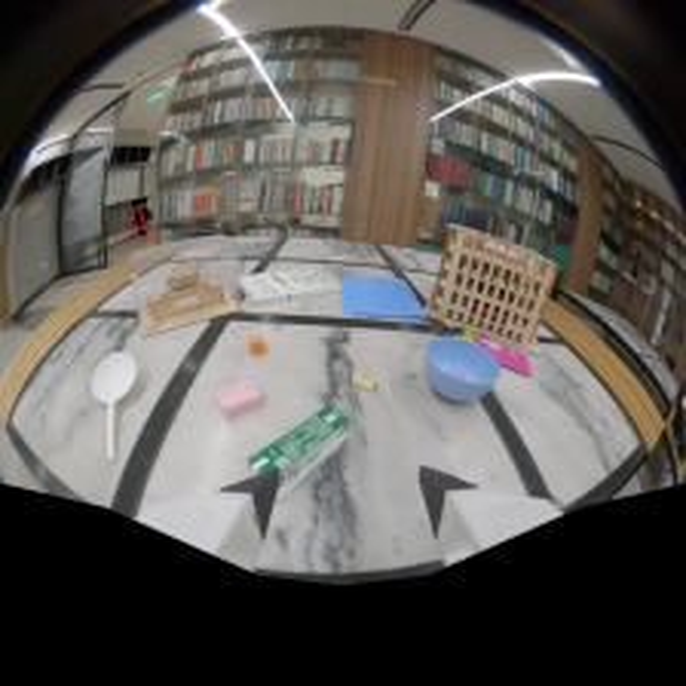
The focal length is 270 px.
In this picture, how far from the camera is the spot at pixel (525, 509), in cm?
6
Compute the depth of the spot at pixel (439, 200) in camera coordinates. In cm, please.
210
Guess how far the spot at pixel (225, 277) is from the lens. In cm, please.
65
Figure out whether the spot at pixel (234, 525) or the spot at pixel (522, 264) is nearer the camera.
spot at pixel (234, 525)
